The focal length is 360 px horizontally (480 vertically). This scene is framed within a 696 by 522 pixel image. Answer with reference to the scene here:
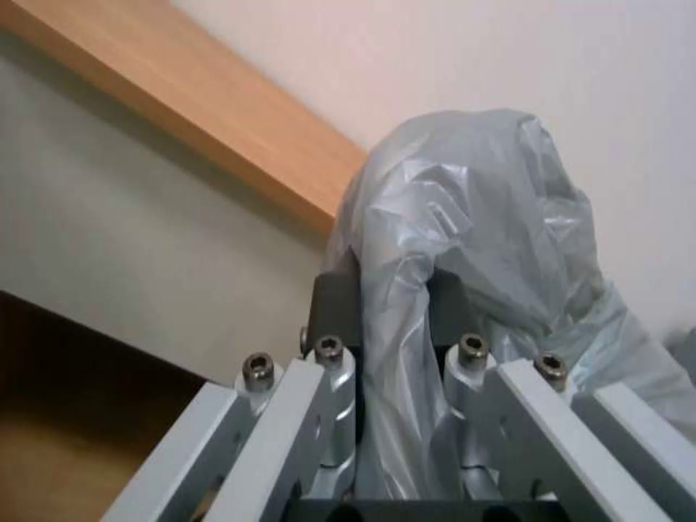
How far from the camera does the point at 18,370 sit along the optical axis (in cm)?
42.9

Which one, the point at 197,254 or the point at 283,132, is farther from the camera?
the point at 283,132

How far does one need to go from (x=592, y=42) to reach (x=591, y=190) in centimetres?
20.8

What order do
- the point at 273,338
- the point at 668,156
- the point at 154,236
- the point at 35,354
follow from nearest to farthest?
the point at 154,236 → the point at 273,338 → the point at 35,354 → the point at 668,156

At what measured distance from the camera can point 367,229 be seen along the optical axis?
0.127 m

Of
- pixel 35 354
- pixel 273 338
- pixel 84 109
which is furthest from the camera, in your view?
pixel 35 354

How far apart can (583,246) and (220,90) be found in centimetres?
28.1

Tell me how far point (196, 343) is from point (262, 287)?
66 mm

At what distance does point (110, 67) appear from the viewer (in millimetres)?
198

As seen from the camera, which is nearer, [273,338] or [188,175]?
[188,175]

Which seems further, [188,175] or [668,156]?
[668,156]

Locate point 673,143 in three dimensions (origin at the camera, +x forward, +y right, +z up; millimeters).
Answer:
(686, 636, 172)

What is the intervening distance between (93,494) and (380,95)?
549 millimetres

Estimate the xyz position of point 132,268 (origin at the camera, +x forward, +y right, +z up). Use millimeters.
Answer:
(252, -155, -4)

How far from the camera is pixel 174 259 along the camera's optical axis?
10.01 inches

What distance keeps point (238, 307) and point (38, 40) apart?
16.7cm

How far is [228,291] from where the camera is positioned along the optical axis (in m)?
0.270

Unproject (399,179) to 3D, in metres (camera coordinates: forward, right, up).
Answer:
(0.131, 0.019, 0.023)

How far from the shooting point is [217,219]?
0.811 feet

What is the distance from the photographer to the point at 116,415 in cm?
47.4

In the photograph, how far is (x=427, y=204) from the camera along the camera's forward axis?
5.14 inches

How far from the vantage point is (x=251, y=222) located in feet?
0.822

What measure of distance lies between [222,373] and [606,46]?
0.713 meters
